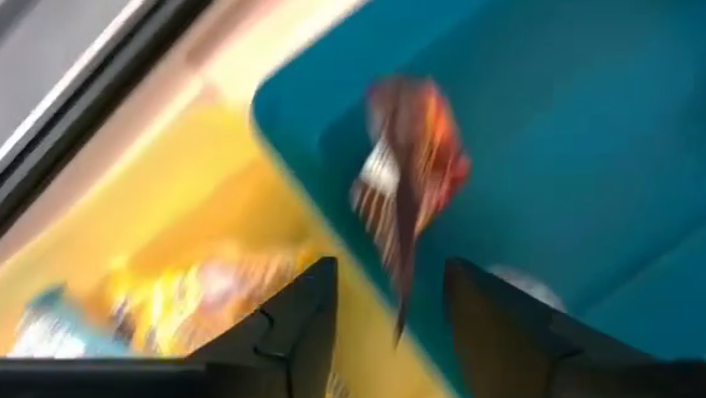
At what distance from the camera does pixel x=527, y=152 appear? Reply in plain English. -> The estimated depth of pixel x=527, y=152 from the camera is 21.6 cm.
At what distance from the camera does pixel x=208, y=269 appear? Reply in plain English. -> The estimated depth of pixel x=208, y=269 from the camera is 18.9 cm.
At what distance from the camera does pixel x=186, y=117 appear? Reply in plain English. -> The estimated depth of pixel x=186, y=117 from the camera is 24.4 cm.
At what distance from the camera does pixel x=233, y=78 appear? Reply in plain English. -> The estimated depth of pixel x=233, y=78 from the camera is 24.1 cm.
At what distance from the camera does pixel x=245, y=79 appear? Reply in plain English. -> The estimated depth of pixel x=245, y=79 from the camera is 24.0 cm.
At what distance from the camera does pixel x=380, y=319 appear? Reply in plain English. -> The estimated depth of pixel x=380, y=319 from the camera is 22.1 cm.
